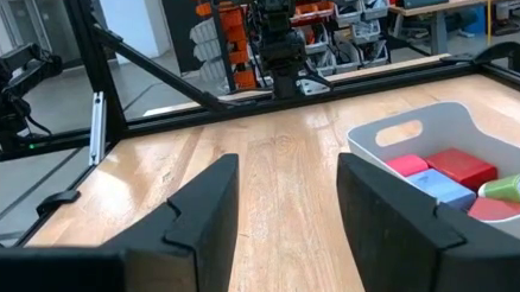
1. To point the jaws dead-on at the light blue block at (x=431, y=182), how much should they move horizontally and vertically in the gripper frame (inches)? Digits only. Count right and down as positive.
6.6, 5.8
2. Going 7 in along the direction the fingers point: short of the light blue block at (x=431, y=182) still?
yes
